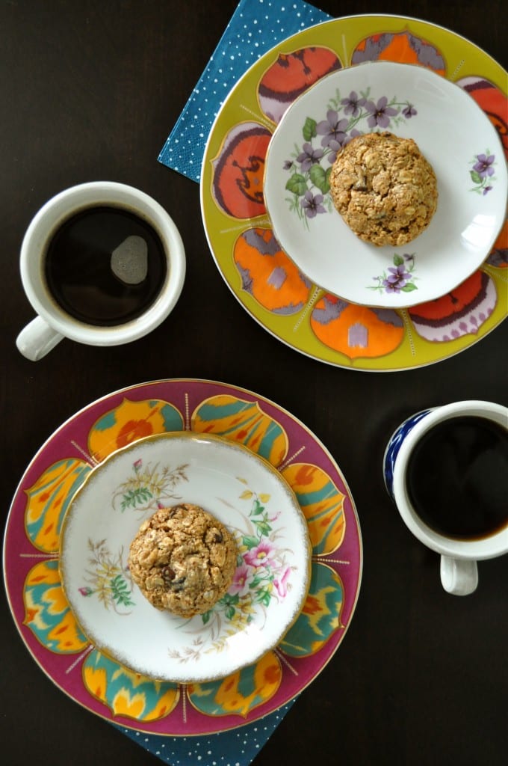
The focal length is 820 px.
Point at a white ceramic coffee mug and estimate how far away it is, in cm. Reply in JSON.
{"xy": [42, 295], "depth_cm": 46.1}
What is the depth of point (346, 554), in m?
0.51
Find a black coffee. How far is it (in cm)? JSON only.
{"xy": [105, 265], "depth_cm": 49.6}
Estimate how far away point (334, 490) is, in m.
0.50
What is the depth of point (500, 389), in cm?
53.8
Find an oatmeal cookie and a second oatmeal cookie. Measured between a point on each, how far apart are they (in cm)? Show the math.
Oatmeal cookie: pixel (383, 188), depth ≈ 48.3 cm
Second oatmeal cookie: pixel (184, 559), depth ≈ 48.6 cm
Offset in the image plane ≈ 24.8 cm
Depth offset = 48.6 - 48.3 = 0.3 cm
Straight-line distance = √(offset in the image plane² + depth offset²) = √(24.8² + 0.3²) = 24.8 cm
